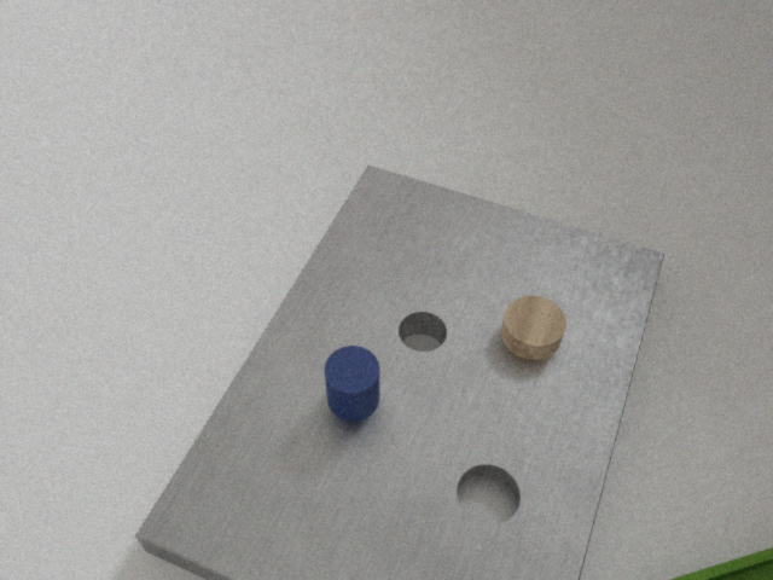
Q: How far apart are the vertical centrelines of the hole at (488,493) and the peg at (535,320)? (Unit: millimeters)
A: 69
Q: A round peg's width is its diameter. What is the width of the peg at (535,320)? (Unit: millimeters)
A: 24
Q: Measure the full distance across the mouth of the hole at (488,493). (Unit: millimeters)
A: 22
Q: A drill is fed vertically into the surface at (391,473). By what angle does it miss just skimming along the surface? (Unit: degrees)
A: 90
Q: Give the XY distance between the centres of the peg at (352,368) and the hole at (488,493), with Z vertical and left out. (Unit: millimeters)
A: 60
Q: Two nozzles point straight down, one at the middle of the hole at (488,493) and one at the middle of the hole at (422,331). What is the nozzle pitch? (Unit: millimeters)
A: 70
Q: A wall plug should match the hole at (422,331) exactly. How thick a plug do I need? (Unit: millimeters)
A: 19
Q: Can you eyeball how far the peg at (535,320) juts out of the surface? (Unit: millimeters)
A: 9
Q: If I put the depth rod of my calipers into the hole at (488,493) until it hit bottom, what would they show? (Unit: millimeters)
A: 9
